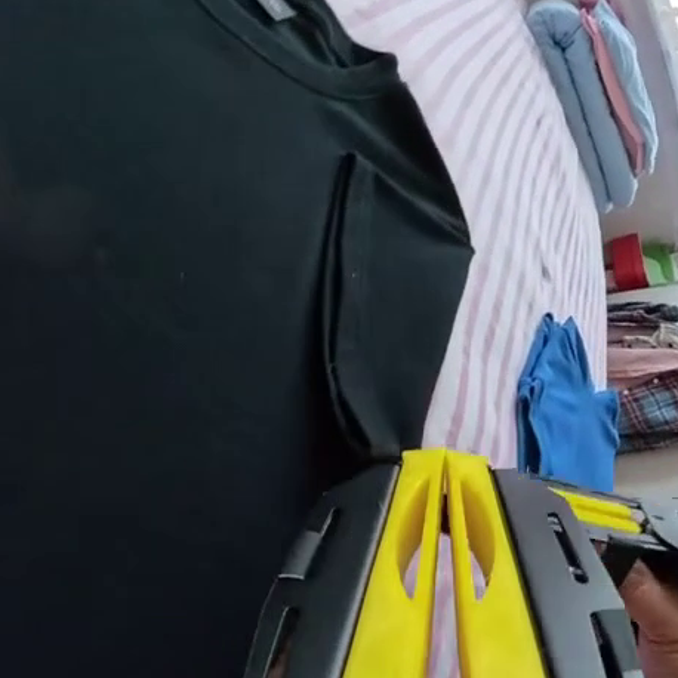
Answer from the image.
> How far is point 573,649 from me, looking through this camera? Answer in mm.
48 millimeters.
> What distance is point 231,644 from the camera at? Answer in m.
0.138 meters.
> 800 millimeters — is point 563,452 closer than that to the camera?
Yes.
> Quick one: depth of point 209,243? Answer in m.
0.174 meters.
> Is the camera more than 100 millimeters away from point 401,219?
Yes.
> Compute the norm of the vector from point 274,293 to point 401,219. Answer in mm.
115 millimeters.
